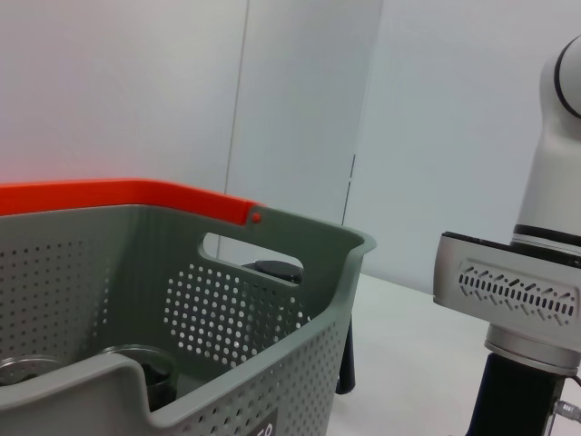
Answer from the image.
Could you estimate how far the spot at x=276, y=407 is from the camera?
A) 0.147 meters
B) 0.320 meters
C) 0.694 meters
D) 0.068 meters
B
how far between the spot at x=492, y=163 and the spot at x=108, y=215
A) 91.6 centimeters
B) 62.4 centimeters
B
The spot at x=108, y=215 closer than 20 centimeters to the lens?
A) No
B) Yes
A
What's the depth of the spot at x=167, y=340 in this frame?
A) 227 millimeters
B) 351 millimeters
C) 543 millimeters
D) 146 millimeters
C
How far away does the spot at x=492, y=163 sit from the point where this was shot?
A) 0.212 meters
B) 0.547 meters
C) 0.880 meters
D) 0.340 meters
C
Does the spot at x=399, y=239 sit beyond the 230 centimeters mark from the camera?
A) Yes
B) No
B
